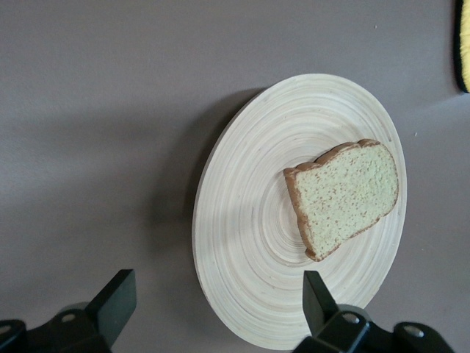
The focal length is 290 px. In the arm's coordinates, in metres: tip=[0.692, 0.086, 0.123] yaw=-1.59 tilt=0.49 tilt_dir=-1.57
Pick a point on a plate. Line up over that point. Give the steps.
Plate: pixel (252, 261)
Going straight down, the gripper lands at: (166, 237)
Gap right in the image ≈ 0.086 m
Gap up in the image ≈ -0.035 m
Image right, in the arm's axes = (cos(yaw), sin(yaw)) = (cos(-1.59), sin(-1.59)) = (-0.019, -1.000)
Image up, in the arm's axes = (-sin(yaw), cos(yaw)) = (1.000, -0.019)
Move = gap right × image right + gap up × image up = 0.086 × (-0.019, -1.000) + (-0.035) × (1.000, -0.019) = (-0.037, -0.085) m
New position = tip + move = (0.692, 0.086) + (-0.037, -0.085) = (0.655, 0.001) m
Length of the move = √((-0.037)² + (-0.085)²) = 0.093 m
Already lined up (within 0.02 m)? 0.093 ≥ 0.02, so no
